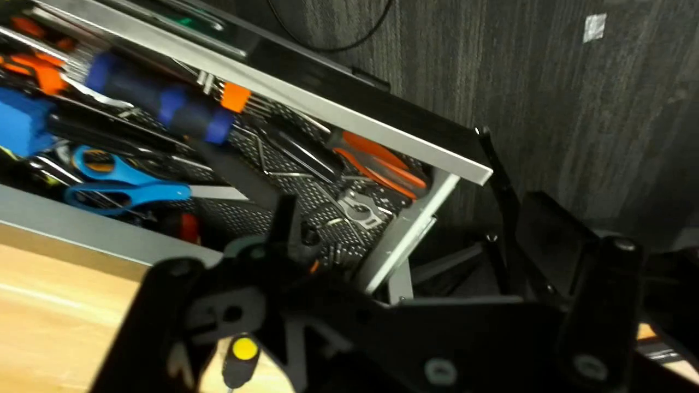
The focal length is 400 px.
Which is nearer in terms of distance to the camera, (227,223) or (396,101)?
(396,101)

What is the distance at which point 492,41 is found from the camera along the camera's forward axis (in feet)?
3.528

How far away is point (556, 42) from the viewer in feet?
3.489

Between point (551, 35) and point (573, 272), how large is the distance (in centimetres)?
112.2

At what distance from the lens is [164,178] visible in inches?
15.94

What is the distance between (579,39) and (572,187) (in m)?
0.484

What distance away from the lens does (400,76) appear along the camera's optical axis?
1143mm

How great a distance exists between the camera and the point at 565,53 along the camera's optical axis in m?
1.078

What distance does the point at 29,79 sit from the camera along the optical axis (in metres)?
0.335

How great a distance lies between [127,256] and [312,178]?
7.11 inches

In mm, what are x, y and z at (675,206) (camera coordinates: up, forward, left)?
(-47, 1345, -1088)

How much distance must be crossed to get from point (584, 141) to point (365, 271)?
3.467 feet

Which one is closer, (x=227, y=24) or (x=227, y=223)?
(x=227, y=24)

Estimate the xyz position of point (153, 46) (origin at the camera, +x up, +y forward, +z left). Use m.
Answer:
(0.106, 0.289, 0.144)

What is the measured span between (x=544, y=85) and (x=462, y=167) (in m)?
0.949

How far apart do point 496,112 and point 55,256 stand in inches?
44.42

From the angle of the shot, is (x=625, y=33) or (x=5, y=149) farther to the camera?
(x=625, y=33)

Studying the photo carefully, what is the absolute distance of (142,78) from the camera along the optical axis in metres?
0.332

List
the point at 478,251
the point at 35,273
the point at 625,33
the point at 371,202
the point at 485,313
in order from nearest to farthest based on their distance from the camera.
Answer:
1. the point at 485,313
2. the point at 35,273
3. the point at 371,202
4. the point at 625,33
5. the point at 478,251

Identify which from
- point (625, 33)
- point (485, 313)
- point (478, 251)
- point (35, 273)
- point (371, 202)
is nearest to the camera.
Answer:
point (485, 313)

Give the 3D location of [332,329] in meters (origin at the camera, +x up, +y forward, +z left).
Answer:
(-0.028, 0.082, 0.004)

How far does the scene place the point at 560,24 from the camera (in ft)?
3.404

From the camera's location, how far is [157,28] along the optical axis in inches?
11.13
